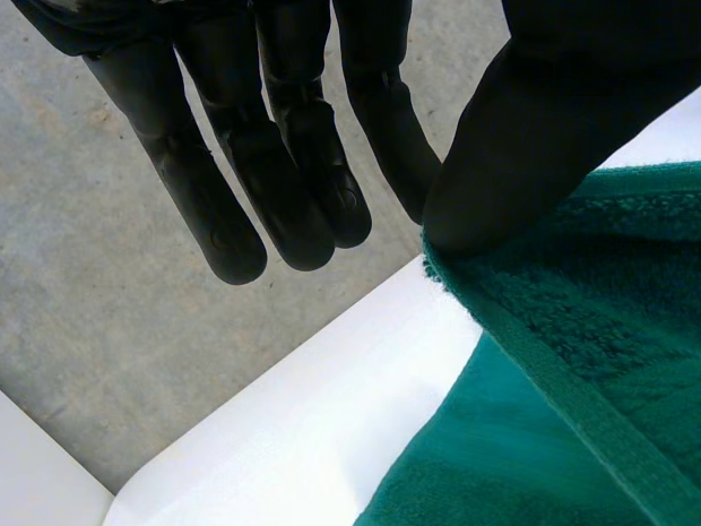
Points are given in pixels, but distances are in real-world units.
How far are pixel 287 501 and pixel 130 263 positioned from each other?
0.398 meters

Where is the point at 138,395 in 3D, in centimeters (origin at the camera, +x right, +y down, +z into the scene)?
(-30.1, 18.8, 62.7)

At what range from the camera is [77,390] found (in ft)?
1.989

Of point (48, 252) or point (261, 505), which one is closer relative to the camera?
point (261, 505)

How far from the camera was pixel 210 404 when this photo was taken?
65.3 cm

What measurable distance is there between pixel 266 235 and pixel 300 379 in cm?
21.1

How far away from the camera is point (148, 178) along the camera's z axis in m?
0.592

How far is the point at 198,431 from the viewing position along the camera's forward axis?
623mm

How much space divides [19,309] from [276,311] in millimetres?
331

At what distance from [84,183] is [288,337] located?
0.344 m

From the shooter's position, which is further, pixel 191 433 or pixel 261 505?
pixel 191 433

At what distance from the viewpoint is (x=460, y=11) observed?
0.661m

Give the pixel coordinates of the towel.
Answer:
(580, 368)

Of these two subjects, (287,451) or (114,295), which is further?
(114,295)

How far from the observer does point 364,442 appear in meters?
0.362

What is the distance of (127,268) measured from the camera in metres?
0.601

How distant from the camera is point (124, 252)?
1.960ft

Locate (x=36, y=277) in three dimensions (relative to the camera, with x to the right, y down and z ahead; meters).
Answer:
(-0.408, 0.019, 0.576)
